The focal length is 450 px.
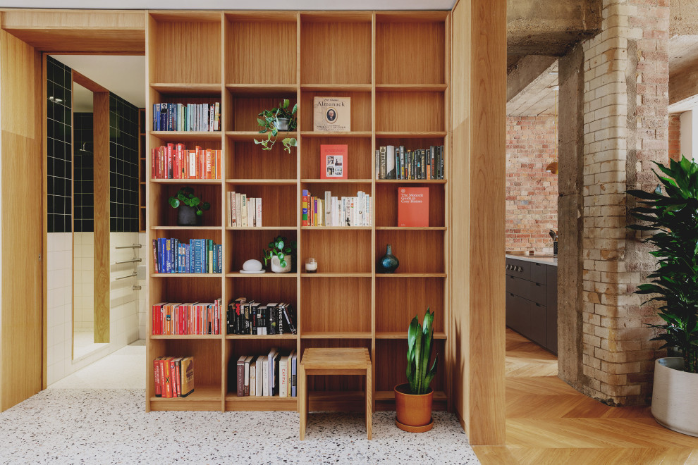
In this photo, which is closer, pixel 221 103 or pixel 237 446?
pixel 237 446

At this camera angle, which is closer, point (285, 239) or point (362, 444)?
point (362, 444)

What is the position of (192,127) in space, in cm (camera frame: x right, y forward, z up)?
(-114, 325, 76)

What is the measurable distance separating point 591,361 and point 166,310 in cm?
323

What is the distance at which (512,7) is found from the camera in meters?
3.33

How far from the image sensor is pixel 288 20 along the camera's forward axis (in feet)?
10.9

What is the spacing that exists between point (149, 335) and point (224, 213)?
102 cm

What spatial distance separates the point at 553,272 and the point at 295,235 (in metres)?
2.71

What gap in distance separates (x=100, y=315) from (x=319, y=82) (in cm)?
341

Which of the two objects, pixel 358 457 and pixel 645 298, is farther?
pixel 645 298

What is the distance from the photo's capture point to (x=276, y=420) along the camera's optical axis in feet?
10.0

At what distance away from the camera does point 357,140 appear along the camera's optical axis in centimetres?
346

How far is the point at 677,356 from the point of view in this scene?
10.9ft

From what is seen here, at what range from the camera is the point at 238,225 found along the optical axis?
128 inches

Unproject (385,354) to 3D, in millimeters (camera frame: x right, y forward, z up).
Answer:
(280, 3451, -938)

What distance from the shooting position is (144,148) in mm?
5508

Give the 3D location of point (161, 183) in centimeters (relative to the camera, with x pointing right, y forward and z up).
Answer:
(-142, 338, 37)

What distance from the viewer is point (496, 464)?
8.14 feet

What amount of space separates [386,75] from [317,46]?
0.56 m

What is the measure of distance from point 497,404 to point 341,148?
6.64 ft

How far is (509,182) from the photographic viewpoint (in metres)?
6.71
